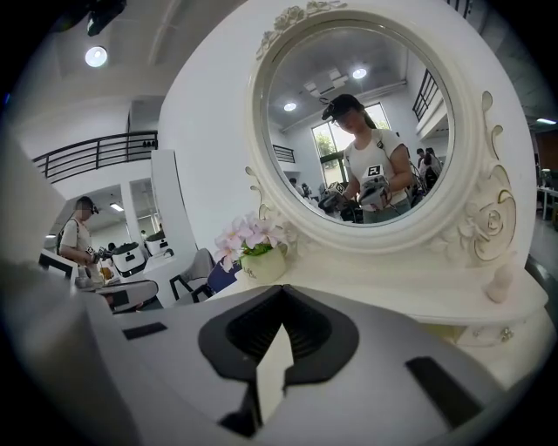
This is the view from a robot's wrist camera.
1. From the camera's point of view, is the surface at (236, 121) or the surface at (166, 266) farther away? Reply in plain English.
The surface at (166, 266) is farther.
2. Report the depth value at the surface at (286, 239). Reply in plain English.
Somewhere near 37.7 centimeters.
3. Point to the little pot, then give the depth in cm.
(262, 266), 30.5 centimeters
